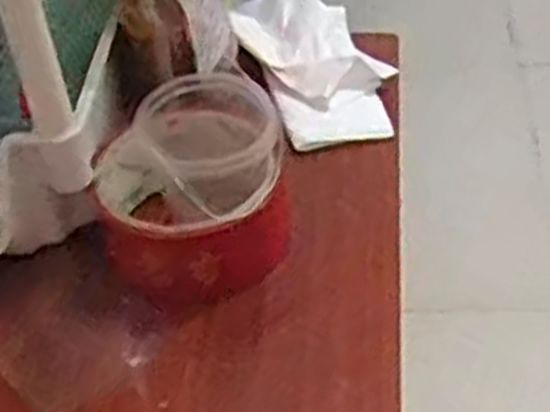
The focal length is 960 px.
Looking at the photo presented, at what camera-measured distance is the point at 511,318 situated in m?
1.416

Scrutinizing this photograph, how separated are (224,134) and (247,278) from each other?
0.257 ft

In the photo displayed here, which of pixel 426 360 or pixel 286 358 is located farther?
pixel 426 360

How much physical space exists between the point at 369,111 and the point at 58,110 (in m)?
0.194

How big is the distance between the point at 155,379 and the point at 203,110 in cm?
13.5

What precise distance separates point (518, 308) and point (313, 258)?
1.021 metres

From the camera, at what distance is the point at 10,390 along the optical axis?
41.9cm

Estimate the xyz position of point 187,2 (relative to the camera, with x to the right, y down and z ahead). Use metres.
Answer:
(-0.043, -0.102, 0.477)

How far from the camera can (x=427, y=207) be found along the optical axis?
79.51 inches

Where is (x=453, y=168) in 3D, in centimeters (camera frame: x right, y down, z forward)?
(38.0, -8.0, 202.9)

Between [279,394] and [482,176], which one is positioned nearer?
[279,394]

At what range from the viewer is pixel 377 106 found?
21.27 inches

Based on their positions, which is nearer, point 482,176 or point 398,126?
point 398,126

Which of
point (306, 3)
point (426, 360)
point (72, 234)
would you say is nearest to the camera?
point (72, 234)

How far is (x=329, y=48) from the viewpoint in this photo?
1.894 ft

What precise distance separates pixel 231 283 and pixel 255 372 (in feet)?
0.155

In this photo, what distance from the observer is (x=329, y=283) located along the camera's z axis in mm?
459

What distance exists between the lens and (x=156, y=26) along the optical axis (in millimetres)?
450

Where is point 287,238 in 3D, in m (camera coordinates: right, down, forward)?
(0.006, 0.016, 0.473)

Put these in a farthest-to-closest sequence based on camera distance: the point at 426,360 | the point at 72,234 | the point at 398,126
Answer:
the point at 426,360
the point at 398,126
the point at 72,234

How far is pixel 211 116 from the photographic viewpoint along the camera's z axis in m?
0.480

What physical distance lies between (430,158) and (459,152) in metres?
0.065

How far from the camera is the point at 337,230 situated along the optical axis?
481 mm
